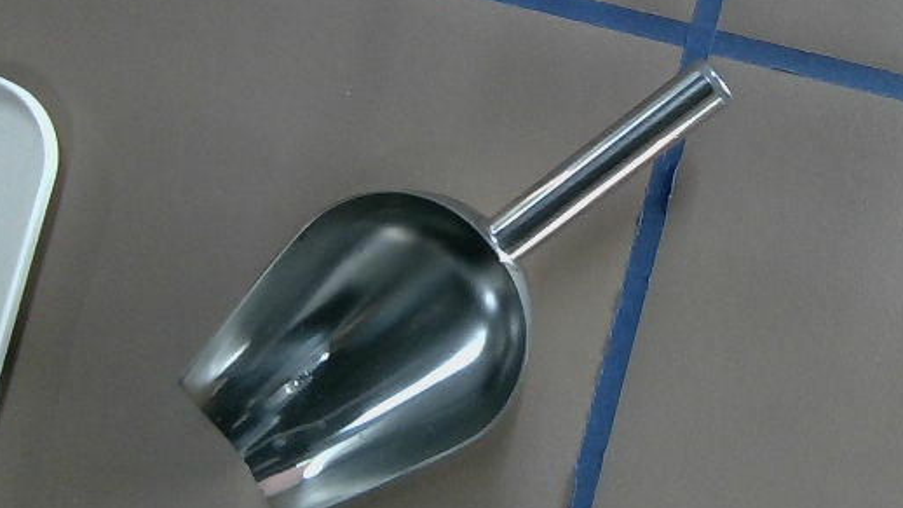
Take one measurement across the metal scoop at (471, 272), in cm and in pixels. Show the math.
True size: about 22.9 cm
Endpoints: (234, 445), (726, 89)
Size in the image = sqrt((726 - 234)^2 + (445 - 89)^2) = 607 px
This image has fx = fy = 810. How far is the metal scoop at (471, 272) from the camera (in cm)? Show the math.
Distance from the camera = focal length * true size / size in the image = 810 * 22.9 / 607 = 30.6 cm
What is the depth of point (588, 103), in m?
0.33
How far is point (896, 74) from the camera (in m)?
0.32
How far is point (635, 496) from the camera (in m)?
0.32
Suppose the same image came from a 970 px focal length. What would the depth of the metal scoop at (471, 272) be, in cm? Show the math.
Distance from the camera = focal length * true size / size in the image = 970 * 22.9 / 607 = 36.6 cm
